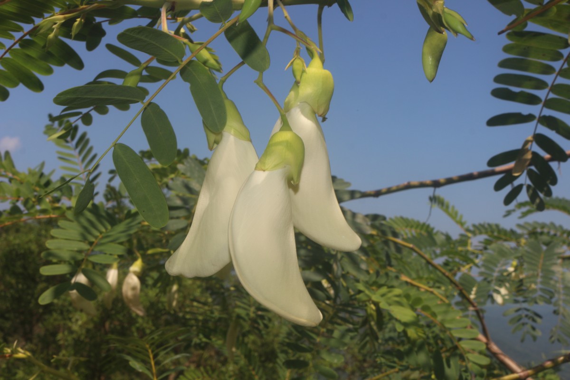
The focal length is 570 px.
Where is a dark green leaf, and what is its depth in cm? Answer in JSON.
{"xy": [99, 96], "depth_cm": 25.4}
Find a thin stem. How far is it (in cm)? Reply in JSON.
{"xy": [163, 85], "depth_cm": 27.4}
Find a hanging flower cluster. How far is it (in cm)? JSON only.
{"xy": [268, 202], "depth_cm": 22.0}
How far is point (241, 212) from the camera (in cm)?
21.5
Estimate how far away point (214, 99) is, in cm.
26.2
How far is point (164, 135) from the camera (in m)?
0.280
